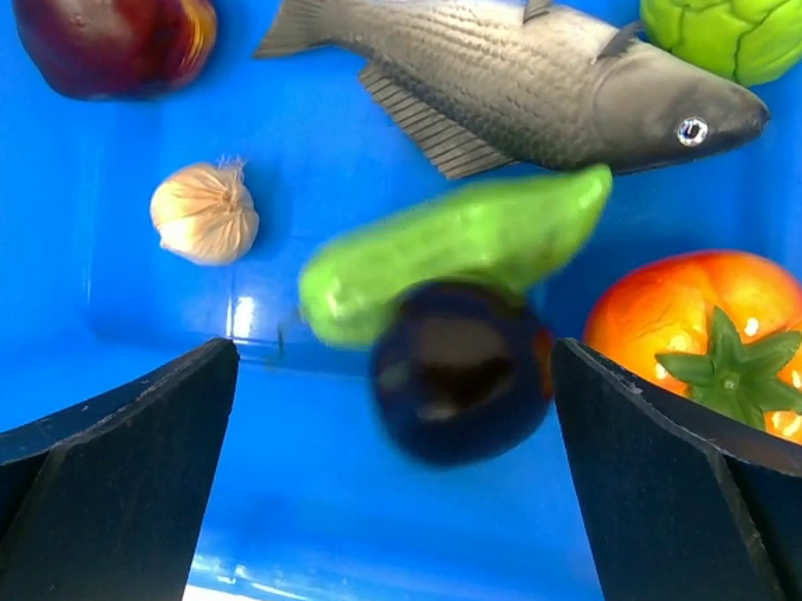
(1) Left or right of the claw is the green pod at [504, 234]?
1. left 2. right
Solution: 2
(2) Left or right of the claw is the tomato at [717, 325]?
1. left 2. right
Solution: 2
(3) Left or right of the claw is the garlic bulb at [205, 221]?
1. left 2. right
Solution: 1
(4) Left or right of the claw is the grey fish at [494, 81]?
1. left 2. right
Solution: 2
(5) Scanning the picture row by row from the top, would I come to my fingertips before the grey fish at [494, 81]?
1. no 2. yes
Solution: 1
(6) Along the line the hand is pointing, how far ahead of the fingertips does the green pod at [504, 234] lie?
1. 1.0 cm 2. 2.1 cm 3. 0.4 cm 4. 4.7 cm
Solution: 4
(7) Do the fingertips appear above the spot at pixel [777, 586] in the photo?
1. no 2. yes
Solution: 2
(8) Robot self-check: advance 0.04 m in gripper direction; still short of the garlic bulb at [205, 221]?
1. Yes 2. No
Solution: 1
